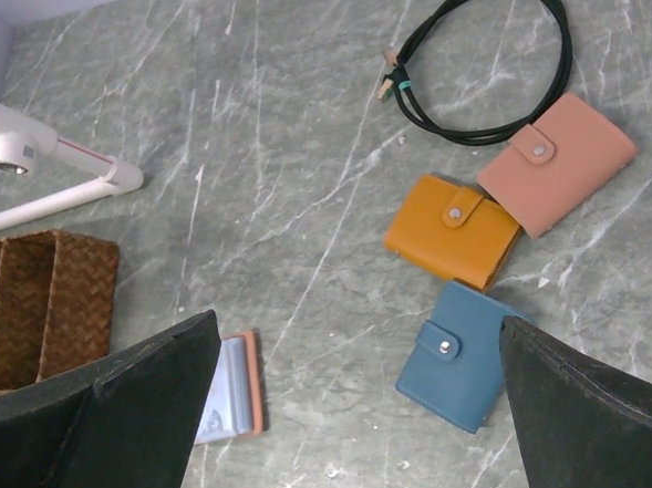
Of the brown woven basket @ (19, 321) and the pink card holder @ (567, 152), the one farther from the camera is the brown woven basket.
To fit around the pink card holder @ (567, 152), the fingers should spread 4.1 in.
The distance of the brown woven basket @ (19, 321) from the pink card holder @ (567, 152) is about 26.0 in.
